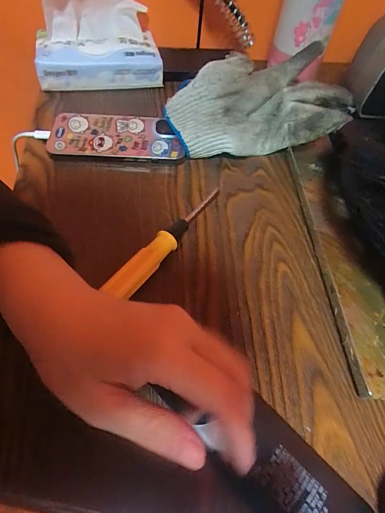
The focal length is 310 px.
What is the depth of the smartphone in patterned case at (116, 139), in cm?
33.2
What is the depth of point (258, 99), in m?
0.291
